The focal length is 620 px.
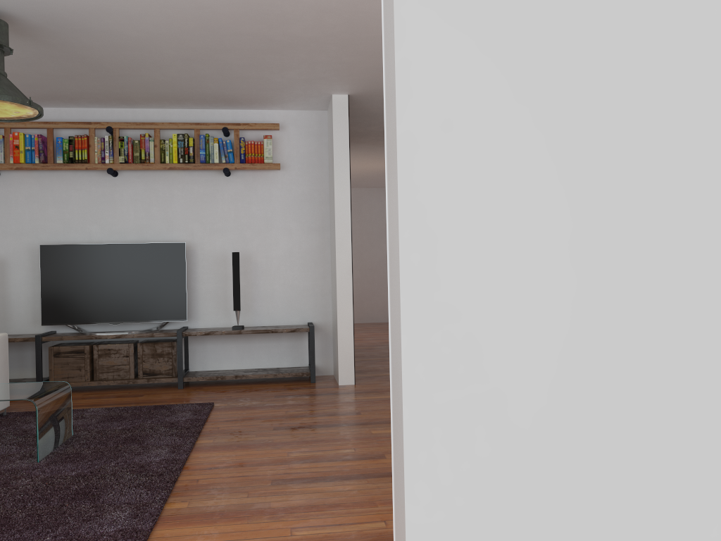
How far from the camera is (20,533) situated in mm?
2373

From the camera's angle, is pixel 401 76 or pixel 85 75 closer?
pixel 401 76

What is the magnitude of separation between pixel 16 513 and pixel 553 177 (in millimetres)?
2619

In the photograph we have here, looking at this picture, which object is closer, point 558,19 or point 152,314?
point 558,19

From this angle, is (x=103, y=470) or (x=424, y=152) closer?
(x=424, y=152)

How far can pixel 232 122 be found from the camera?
5.80 m

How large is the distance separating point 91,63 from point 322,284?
2674 millimetres

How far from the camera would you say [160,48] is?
420 centimetres

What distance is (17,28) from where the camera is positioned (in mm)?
3799

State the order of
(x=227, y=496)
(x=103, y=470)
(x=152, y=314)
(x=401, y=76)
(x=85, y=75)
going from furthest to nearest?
(x=152, y=314) > (x=85, y=75) > (x=103, y=470) > (x=227, y=496) > (x=401, y=76)

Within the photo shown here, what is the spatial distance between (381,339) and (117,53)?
18.3 ft

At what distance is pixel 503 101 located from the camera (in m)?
0.96

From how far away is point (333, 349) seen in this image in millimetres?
5862

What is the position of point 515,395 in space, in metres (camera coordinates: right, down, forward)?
(0.24, 0.19, 0.96)

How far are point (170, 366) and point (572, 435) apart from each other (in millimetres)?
4924

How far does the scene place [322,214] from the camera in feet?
19.4

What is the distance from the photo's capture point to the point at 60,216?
5.60 m

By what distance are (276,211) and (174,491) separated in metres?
3.38

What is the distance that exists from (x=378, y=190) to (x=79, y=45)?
7829 millimetres

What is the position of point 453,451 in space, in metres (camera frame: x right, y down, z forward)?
(0.14, 0.27, 0.95)

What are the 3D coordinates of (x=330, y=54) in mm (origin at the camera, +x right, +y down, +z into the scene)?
(-210, -1514, 4382)

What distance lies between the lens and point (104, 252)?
5.47m

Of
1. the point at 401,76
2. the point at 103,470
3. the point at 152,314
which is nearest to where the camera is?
the point at 401,76
